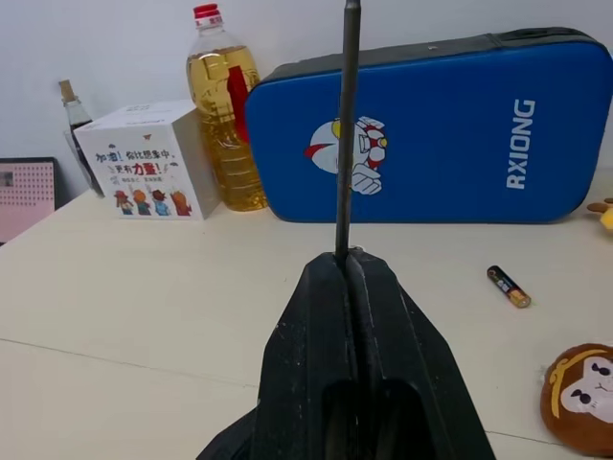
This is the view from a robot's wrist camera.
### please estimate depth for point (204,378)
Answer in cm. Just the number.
33.0

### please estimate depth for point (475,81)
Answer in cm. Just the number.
37.0

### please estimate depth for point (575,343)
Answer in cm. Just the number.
30.0

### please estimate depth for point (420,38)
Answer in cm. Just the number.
48.4

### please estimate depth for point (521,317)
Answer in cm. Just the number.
32.9

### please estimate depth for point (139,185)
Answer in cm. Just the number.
57.6

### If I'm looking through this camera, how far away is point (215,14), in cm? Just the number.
49.7

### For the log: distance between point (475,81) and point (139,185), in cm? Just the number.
47.7

